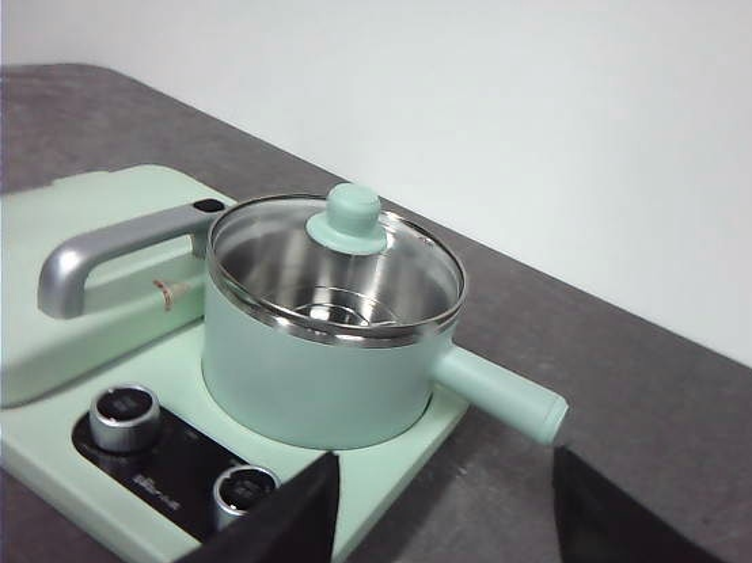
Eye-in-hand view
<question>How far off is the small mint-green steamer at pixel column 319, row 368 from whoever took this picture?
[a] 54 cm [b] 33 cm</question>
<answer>b</answer>
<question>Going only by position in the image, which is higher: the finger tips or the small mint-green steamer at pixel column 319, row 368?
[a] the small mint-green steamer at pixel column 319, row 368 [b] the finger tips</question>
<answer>a</answer>
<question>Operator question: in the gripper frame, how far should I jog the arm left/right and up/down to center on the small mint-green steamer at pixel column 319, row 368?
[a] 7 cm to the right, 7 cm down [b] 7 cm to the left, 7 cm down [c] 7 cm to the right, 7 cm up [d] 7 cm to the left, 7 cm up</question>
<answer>b</answer>
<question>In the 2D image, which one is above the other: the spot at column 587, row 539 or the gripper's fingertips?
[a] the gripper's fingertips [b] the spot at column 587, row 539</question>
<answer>a</answer>
